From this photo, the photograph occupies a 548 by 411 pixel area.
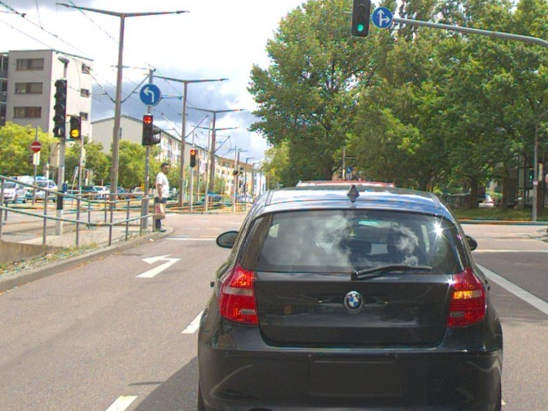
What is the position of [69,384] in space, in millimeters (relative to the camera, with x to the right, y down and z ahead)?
(-1448, 1215, 7642)

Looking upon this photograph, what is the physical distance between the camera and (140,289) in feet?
46.0

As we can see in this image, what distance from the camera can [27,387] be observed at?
301 inches

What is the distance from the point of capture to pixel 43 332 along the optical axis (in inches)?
402

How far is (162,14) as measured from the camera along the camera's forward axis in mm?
53268

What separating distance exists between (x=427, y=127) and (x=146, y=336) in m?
56.9

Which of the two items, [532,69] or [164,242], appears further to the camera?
[532,69]

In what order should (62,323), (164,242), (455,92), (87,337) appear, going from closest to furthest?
(87,337) → (62,323) → (164,242) → (455,92)

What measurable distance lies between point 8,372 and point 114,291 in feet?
18.7

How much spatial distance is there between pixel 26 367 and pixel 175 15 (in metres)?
46.5

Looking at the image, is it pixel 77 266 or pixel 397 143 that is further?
pixel 397 143

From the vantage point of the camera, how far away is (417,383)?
5214 mm

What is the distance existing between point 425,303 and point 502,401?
0.64 m

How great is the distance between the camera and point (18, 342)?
9599 millimetres

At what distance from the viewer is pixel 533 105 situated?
5825cm

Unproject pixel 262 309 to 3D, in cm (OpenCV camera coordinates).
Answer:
(-5, 50, 535)

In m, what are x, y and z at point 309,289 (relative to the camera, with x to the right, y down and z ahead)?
(0.18, 0.41, 5.37)

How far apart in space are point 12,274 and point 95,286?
120 cm

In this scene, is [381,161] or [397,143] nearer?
[397,143]

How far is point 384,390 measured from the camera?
5208 millimetres

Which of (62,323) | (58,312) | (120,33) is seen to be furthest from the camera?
(120,33)

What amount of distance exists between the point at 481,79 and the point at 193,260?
42.8 metres

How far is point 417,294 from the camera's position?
5332 millimetres
